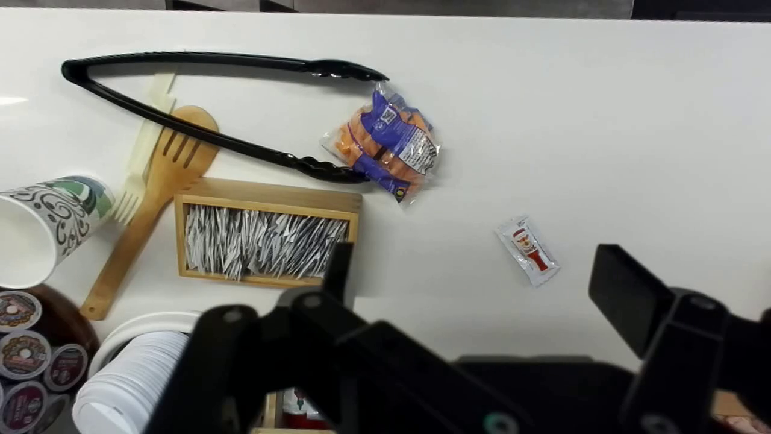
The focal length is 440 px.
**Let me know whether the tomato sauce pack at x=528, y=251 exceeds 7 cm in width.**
No.

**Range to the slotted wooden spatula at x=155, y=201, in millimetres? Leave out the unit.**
478

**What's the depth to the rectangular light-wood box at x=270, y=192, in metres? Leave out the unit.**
0.452

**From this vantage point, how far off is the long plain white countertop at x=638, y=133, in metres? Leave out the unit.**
0.460

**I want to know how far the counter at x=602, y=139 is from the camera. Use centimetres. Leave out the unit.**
46.2

